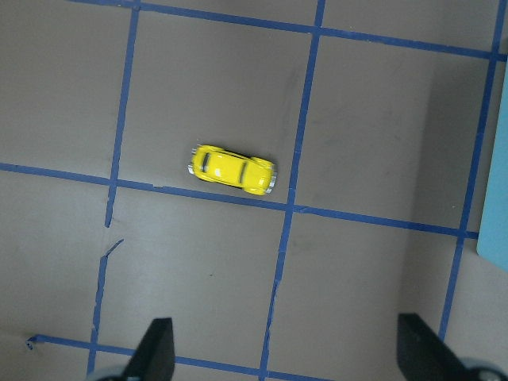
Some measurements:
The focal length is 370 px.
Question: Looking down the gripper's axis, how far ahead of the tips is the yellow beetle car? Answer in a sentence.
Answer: The yellow beetle car lies ahead of the gripper tips, along the gripper axis, by 324mm.

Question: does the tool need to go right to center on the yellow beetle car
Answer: nope

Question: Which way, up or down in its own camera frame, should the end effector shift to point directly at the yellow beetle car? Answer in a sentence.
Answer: To aim directly at the yellow beetle car, the end effector must shift, in its own camera frame, up.

